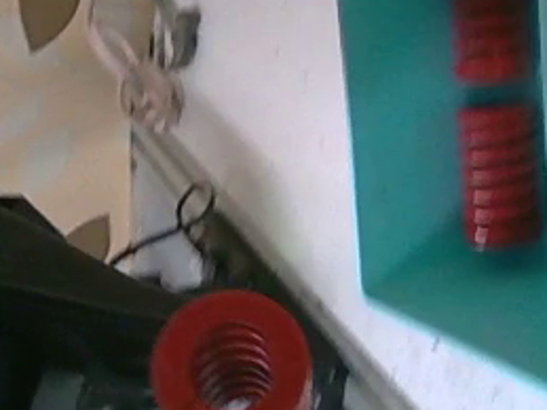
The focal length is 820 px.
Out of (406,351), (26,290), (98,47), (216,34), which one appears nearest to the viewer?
(26,290)

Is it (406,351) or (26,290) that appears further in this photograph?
(406,351)

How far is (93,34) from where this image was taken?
2.413 feet

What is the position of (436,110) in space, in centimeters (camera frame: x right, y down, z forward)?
(6.4, -3.7, 32.2)

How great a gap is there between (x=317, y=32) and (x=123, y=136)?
1.431ft

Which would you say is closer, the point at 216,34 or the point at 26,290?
the point at 26,290

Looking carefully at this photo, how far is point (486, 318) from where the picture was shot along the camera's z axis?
0.941ft

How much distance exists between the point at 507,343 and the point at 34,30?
602 millimetres

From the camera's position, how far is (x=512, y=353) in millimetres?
259

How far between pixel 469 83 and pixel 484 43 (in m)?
0.03

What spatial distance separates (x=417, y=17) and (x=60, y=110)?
56.2 centimetres

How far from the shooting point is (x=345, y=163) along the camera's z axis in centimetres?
46.1

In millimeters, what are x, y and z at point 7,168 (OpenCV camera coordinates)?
(-263, -38, 813)

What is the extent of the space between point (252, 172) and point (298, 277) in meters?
0.09

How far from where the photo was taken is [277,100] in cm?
52.4

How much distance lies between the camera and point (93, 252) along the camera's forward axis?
91.4cm

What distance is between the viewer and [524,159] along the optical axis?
30.8 centimetres

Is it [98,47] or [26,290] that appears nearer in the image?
[26,290]

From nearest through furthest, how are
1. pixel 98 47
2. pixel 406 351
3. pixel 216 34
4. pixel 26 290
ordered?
1. pixel 26 290
2. pixel 406 351
3. pixel 216 34
4. pixel 98 47

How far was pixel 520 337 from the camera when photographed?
0.885 feet

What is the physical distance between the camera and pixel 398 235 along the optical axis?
0.32 meters

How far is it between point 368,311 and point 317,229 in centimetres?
6.3

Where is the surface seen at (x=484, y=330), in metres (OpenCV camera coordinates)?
(0.070, 0.040, 0.278)
